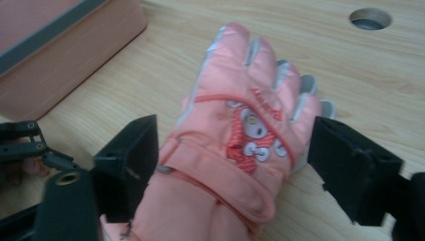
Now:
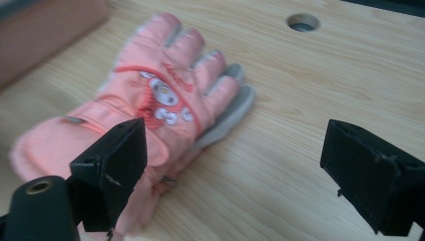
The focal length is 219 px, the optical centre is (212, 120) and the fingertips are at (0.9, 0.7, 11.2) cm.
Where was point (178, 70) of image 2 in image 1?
[264, 94]
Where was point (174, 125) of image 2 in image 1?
[266, 161]
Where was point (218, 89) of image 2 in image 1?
[303, 112]
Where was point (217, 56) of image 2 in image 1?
[291, 69]
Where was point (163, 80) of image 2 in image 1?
[252, 109]
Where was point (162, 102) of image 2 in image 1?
[251, 136]
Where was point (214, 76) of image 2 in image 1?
[296, 96]
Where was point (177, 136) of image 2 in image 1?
[274, 177]
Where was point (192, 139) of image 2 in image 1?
[287, 176]
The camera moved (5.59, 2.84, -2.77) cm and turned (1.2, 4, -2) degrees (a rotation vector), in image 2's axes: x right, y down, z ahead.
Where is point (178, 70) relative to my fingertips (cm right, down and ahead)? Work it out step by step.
Same point in image 1: (264, 94)
Lens distortion: small
With the camera's turn undone = (264, 94) rotated by (-1.2, -4, 2) degrees = (249, 101)
Parallax in x = 249 - 178 = 71 px
Pixels from centre = 249 - 212 = 37 px
Depth = (focal length * move right - pixels from centre * move ahead) / parallax = (219 * 5.59 - 37 * (-2.77)) / 71 = (1224.21 - (-102.49)) / 71 = 1326.7 / 71 = 18.7 cm
Right of the camera = (x - centre x) * depth / focal length = (178 - 212) * 18.7 / 219 = -2.9 cm
Down from the camera = (y - centre y) * depth / focal length = (70 - 120) * 18.7 / 219 = -4.3 cm
From the fingertips = (right, down, depth) - fingertips = (-2.9, -4.3, 18.7) - (0.9, 0.7, 11.2) = (-3.8, -5.0, 7.5) cm
Between the fingers? no
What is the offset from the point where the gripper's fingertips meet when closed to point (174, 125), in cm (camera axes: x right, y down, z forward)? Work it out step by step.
Same point in image 1: (266, 161)
Lens distortion: small
With the camera's turn undone = (266, 161) rotated by (-1.2, -4, 2) degrees = (249, 167)
Parallax in x = 249 - 174 = 75 px
Pixels from centre = 249 - 212 = 37 px
Depth = (focal length * move right - pixels from centre * move ahead) / parallax = (219 * 5.59 - 37 * (-2.77)) / 75 = (1224.21 - (-102.49)) / 75 = 1326.7 / 75 = 17.7 cm
Right of the camera = (x - centre x) * depth / focal length = (174 - 212) * 17.7 / 219 = -3.1 cm
Down from the camera = (y - centre y) * depth / focal length = (125 - 120) * 17.7 / 219 = 0.4 cm
From the fingertips = (right, down, depth) - fingertips = (-3.1, 0.4, 17.7) - (0.9, 0.7, 11.2) = (-4.0, -0.3, 6.5) cm
Between the fingers? no
